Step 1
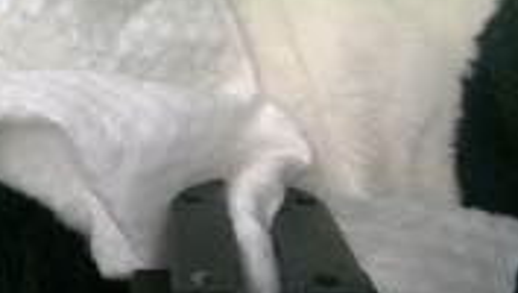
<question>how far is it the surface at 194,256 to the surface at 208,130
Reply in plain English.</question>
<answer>They're about 3.6 cm apart.</answer>
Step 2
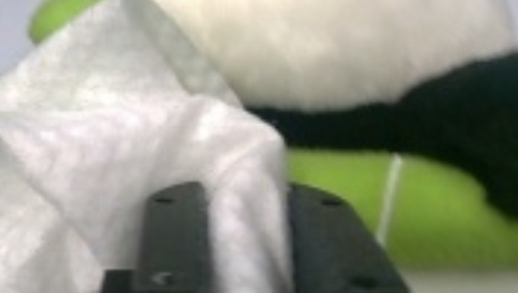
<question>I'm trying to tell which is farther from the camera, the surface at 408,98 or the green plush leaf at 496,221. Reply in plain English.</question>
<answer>The surface at 408,98, I'd say.</answer>
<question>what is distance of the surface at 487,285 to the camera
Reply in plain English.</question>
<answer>Depth: 10.5 cm.</answer>
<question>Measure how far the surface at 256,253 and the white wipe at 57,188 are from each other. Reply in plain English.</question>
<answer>Roughly 3.2 cm in a straight line.</answer>
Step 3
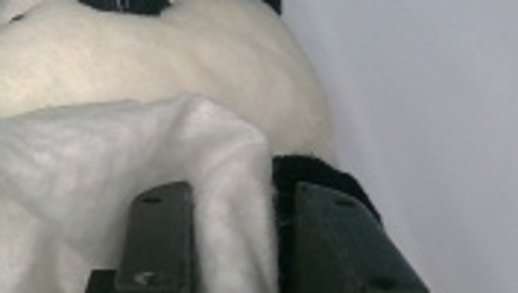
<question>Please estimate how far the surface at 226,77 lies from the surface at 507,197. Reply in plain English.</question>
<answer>Somewhere around 15.6 cm.</answer>
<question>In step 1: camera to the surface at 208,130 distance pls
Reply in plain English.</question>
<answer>Its depth is about 11.4 cm.</answer>
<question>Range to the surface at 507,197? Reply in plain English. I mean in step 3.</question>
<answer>Looks like 26.7 cm.</answer>
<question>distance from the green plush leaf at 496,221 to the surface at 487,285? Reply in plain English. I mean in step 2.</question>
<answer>Just about 1.2 cm.</answer>
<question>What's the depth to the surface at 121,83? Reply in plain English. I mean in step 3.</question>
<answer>Approximately 14.4 cm.</answer>
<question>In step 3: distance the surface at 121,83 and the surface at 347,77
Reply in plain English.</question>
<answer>Around 16.3 cm, point to point.</answer>
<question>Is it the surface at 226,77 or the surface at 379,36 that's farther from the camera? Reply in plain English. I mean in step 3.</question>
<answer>The surface at 379,36 sits farther back.</answer>
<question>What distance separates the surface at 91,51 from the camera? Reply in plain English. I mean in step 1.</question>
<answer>The depth is 15.7 cm.</answer>
